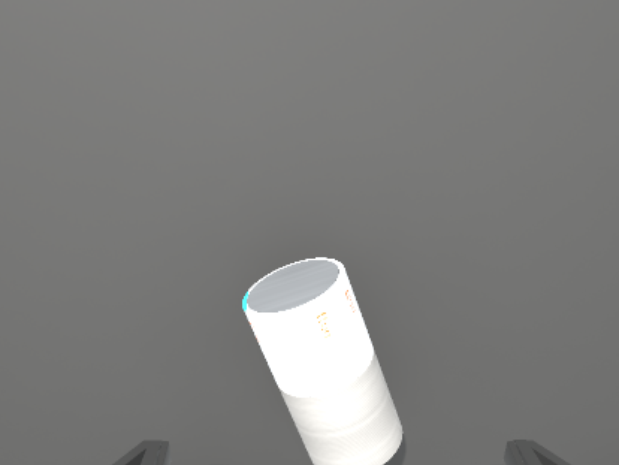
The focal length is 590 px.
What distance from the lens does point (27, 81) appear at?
0.133 meters

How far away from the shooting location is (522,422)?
17.3 centimetres

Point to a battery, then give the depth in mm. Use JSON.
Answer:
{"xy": [325, 365], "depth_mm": 133}

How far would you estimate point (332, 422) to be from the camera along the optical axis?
0.139 metres

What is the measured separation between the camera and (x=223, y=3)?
0.129 m

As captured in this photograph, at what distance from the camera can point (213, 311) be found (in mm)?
156

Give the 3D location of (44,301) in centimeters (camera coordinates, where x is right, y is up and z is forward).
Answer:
(-7.1, -1.8, 15.3)

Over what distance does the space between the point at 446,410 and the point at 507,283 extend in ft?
0.140

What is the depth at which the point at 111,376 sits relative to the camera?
0.162m

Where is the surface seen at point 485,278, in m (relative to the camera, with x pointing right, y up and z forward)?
(0.046, -0.012, 0.156)

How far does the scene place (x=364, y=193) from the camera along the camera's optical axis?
14.6cm

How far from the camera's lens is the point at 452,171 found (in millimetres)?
145

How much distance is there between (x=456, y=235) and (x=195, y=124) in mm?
70
